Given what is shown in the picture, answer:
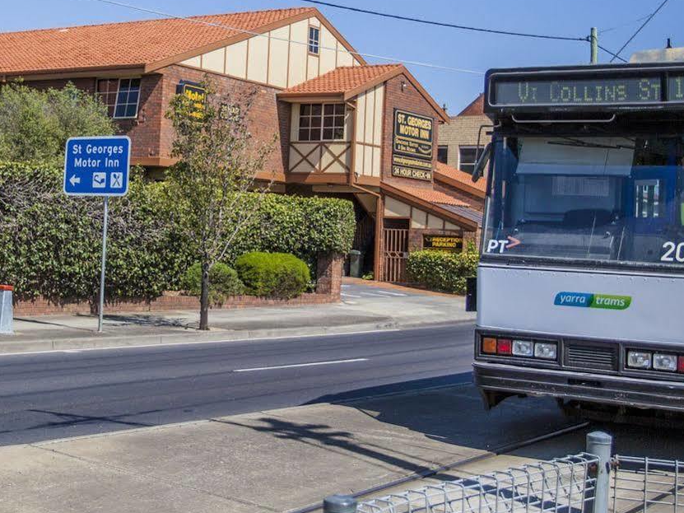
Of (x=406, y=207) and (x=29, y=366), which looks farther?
(x=406, y=207)

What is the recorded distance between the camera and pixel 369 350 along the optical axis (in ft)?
72.7

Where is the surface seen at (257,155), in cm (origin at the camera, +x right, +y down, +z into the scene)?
(-185, -221, 2553)

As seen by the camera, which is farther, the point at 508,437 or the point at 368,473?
the point at 508,437

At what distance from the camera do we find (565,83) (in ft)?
33.8

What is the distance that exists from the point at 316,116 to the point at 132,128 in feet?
26.6

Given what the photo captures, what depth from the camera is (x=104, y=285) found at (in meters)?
23.9

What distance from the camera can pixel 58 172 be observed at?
2452 centimetres

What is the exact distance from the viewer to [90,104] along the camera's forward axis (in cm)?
3449

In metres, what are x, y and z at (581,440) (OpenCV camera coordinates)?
(2.28, 1.75, 11.82)

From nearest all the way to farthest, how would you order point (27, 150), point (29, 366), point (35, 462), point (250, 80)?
1. point (35, 462)
2. point (29, 366)
3. point (27, 150)
4. point (250, 80)

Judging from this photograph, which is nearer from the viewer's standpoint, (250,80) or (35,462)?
(35,462)

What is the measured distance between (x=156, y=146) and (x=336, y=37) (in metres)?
11.2

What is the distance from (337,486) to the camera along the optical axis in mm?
9296

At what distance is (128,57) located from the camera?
37799mm

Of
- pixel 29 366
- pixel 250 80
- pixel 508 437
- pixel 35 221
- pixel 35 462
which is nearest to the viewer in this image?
pixel 35 462

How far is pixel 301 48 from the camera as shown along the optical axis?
144 ft

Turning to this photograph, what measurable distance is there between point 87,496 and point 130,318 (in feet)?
57.7

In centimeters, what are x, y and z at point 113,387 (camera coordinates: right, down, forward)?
(-284, 162, 1454)

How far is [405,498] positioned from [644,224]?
7.11 metres

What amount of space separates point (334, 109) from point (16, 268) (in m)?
21.0

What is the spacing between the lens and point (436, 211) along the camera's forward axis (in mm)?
44703

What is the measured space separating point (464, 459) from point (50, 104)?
26.1 m
